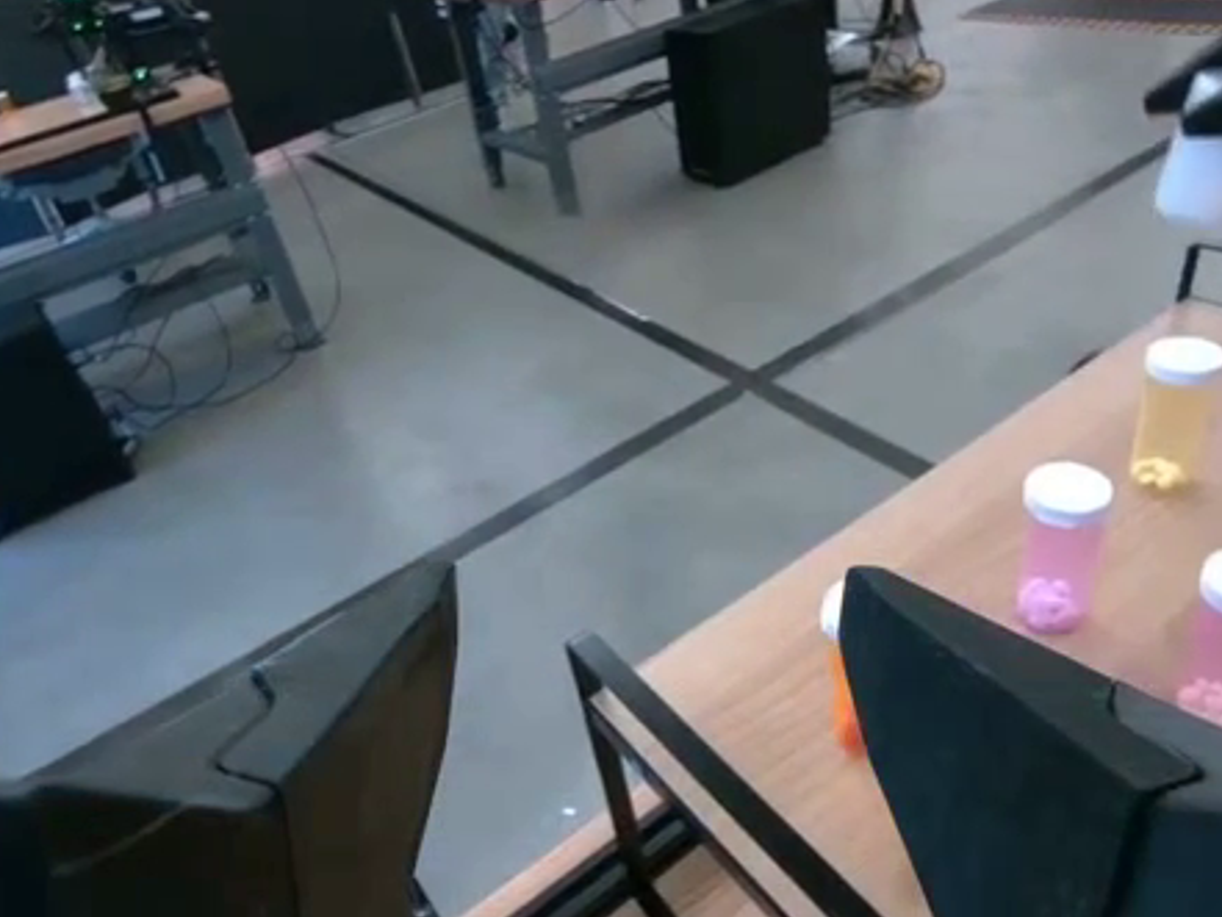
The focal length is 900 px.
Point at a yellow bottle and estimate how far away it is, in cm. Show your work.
Location: (1184, 361)
Opposite edges: (1168, 490), (1188, 339)
Size in pixels = √((1188 − 1168)² + (490 − 339)²) = 152 px
Physical size ≈ 6.4 cm
Distance = focal length × physical size / size in pixels = 900 × 6.4 / 152 = 37.9 cm
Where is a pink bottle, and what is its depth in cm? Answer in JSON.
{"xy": [1068, 491], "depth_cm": 29.8}
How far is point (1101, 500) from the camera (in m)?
0.29
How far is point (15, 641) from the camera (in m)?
2.03
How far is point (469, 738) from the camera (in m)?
1.59
